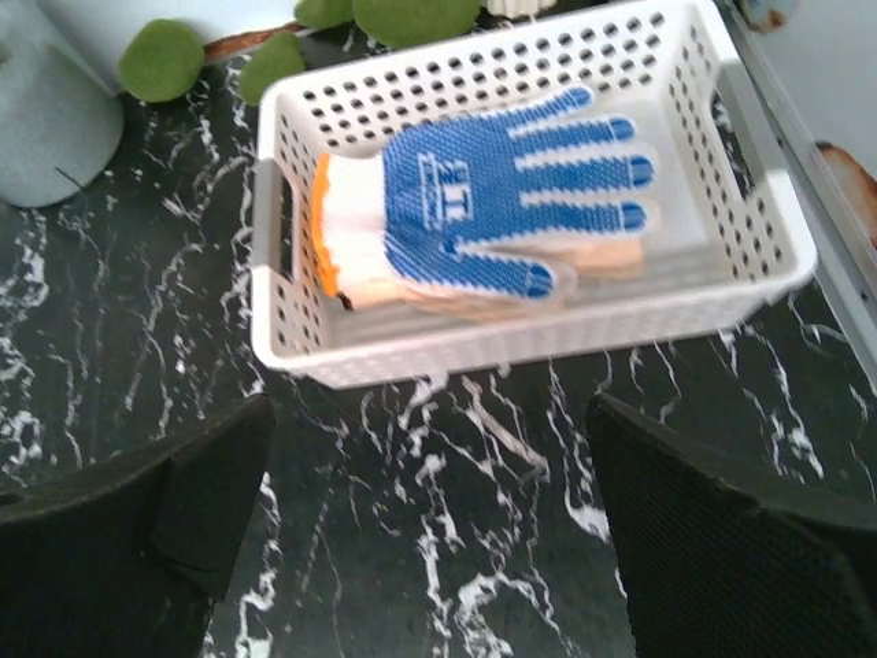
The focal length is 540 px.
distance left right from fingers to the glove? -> 20 mm right
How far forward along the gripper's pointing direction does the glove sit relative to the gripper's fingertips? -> 213 mm
